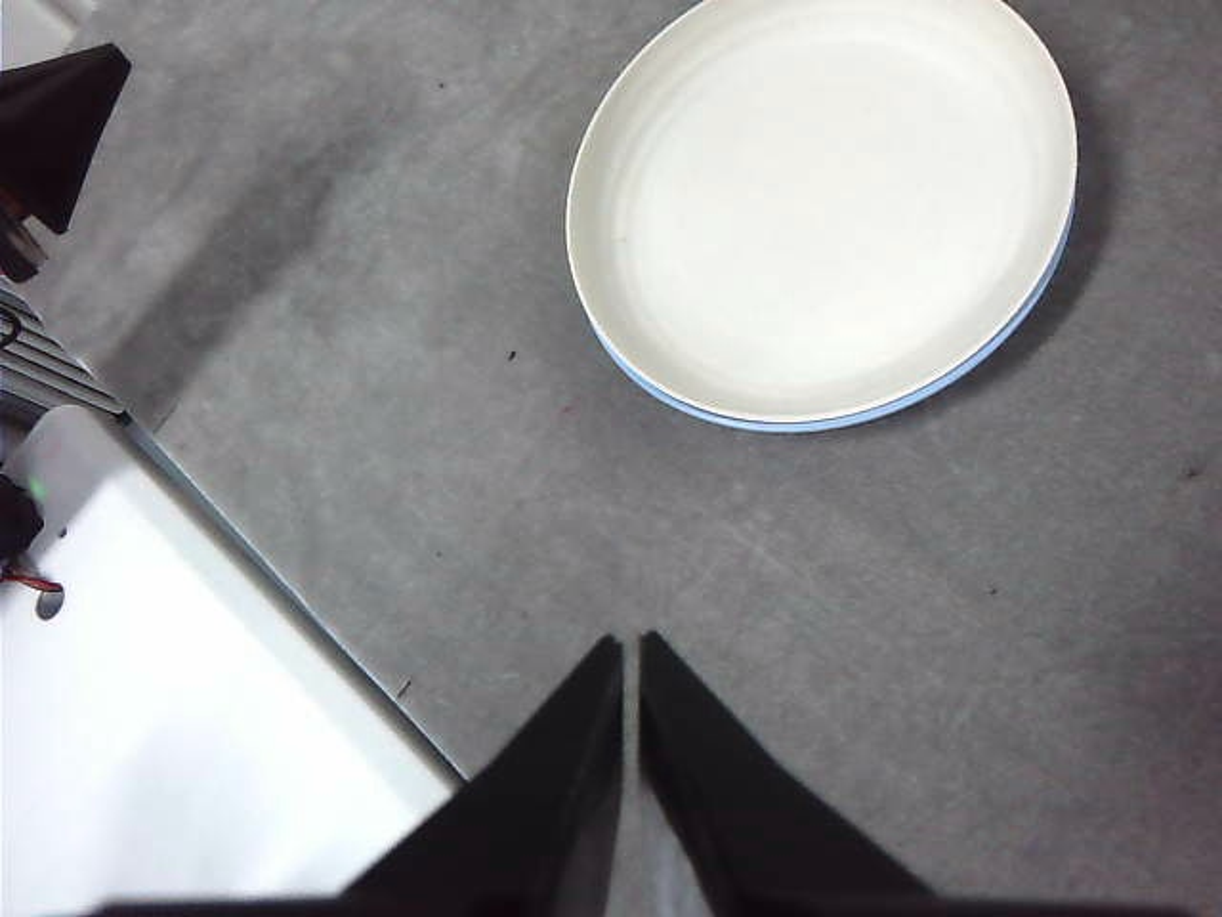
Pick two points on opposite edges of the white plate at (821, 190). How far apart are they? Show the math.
Actual span ≈ 20.3 cm
Edge pixels: (568, 214), (1070, 214)
Apparent span = 1070 - 568 = 502 px
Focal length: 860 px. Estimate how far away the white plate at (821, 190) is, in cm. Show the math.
Depth = focal length · actual span / apparent span = 860 · 20.3 / 502 = 34.8 cm
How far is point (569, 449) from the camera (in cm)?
38.4
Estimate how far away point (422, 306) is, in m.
0.437
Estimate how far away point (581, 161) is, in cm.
39.3
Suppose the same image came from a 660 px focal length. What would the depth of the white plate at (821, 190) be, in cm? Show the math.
Depth = focal length · actual span / apparent span = 660 · 20.3 / 502 = 26.7 cm
